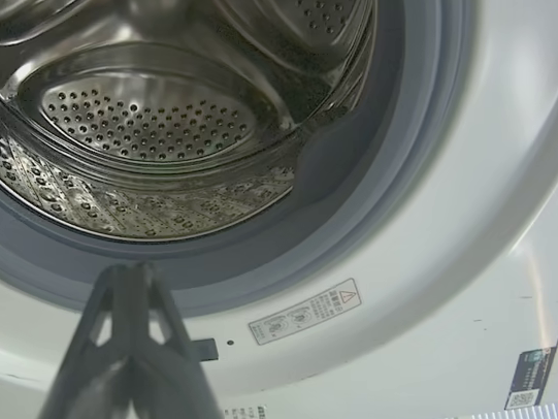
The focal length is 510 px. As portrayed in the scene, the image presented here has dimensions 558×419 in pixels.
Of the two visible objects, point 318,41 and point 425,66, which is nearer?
point 425,66

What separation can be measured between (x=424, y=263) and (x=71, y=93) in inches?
20.18

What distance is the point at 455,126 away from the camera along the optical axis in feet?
1.068

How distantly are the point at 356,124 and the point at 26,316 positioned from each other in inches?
10.84

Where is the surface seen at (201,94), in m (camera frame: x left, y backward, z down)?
(0.104, -0.697, -0.155)

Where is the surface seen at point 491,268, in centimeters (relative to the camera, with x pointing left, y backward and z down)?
(-12.9, -36.0, 3.8)

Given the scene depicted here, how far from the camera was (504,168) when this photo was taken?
1.115 feet

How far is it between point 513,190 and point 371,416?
7.97 inches

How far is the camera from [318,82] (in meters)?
0.697

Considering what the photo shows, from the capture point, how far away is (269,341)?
0.399 metres

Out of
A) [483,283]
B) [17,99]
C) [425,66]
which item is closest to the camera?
[425,66]

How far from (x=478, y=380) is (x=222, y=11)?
18.98 inches

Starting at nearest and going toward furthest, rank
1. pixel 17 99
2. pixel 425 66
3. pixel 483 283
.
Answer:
1. pixel 425 66
2. pixel 483 283
3. pixel 17 99

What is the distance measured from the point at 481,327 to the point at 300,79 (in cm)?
41.3

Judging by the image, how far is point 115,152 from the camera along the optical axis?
0.715 metres

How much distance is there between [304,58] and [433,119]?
39.1 cm

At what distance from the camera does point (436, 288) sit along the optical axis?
1.234ft

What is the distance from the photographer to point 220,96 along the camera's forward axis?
703 mm

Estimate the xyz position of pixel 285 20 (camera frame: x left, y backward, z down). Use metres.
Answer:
(-0.004, -0.649, -0.226)

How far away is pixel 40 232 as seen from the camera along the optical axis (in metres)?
0.374

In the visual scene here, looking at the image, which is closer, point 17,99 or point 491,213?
point 491,213

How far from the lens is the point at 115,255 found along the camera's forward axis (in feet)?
1.271

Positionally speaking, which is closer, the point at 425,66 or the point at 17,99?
the point at 425,66
